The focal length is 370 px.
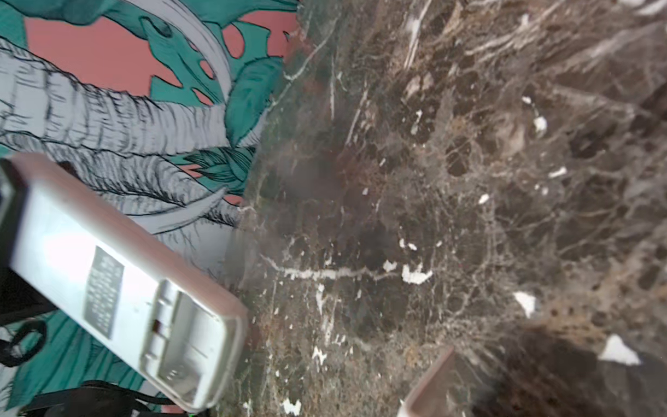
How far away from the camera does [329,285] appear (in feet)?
0.757

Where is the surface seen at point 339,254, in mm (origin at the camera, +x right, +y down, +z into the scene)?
(6, 28, 230)

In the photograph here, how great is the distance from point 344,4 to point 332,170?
0.193m

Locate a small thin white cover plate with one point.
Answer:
(425, 405)

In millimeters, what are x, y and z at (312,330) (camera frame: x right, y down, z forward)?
(-12, 74, 233)

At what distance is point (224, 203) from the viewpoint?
722 mm

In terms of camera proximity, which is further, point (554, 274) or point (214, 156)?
point (214, 156)

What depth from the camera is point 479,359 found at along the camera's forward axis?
0.106m

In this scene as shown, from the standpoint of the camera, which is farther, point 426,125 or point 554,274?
point 426,125

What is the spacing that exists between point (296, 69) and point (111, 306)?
42.7 centimetres

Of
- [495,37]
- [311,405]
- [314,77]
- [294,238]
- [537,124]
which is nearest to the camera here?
[537,124]

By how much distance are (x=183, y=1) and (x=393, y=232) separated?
0.637 m

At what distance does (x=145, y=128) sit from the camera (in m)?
0.674

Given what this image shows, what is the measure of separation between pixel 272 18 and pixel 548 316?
72.7 centimetres

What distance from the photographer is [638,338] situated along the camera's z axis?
6.8 centimetres

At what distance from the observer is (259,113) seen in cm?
72.4

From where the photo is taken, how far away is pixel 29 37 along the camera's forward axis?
0.622 m

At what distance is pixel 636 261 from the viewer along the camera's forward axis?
0.074m
